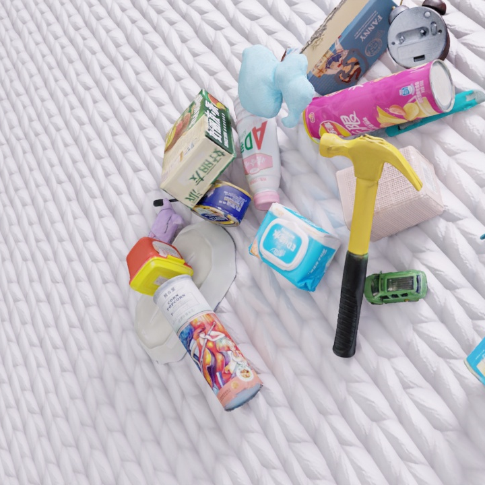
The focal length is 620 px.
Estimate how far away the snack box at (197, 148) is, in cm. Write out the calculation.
Opposite edges: (227, 107), (162, 189)
Real size ≈ 17.1 cm
Size in the image = sqrt((227 - 162)^2 + (189 - 107)^2) = 105 px
Depth = focal length * real size / size in the image = 620 * 17.1 / 105 = 101.0 cm
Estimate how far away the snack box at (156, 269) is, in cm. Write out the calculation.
Opposite edges: (130, 285), (183, 257)
Real size ≈ 9.8 cm
Size in the image = sqrt((183 - 130)^2 + (285 - 257)^2) = 60 px
Depth = focal length * real size / size in the image = 620 * 9.8 / 60 = 101.3 cm
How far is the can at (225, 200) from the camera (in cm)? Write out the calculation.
Opposite edges: (203, 196), (243, 216)
Real size ≈ 7.3 cm
Size in the image = sqrt((243 - 203)^2 + (216 - 196)^2) = 45 px
Depth = focal length * real size / size in the image = 620 * 7.3 / 45 = 100.6 cm
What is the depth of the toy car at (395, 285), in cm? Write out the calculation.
Opposite edges: (364, 290), (427, 285)
Real size ≈ 8.4 cm
Size in the image = sqrt((427 - 364)^2 + (290 - 285)^2) = 63 px
Depth = focal length * real size / size in the image = 620 * 8.4 / 63 = 82.7 cm
